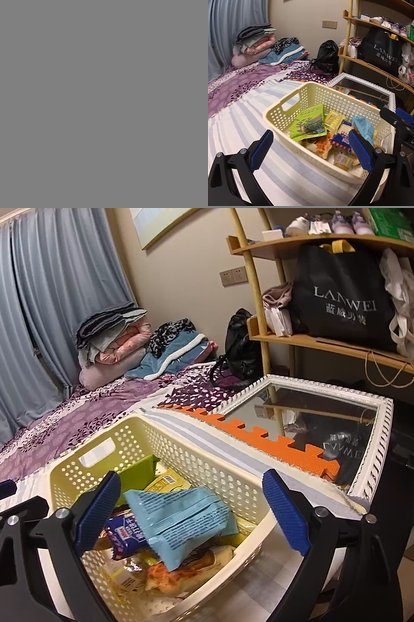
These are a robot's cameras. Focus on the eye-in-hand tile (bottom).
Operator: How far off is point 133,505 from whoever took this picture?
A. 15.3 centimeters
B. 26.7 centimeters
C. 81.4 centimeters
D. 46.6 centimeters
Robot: A.
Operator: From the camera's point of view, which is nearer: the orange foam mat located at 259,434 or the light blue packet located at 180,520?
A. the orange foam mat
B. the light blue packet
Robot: B.
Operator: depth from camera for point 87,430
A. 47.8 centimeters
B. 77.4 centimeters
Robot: B.
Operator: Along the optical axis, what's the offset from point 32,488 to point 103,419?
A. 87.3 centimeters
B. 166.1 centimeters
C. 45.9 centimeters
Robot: C.
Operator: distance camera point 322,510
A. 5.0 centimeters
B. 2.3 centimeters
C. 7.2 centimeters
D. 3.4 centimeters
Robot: C.
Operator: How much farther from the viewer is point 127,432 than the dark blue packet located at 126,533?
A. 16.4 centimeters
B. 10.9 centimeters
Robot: A.
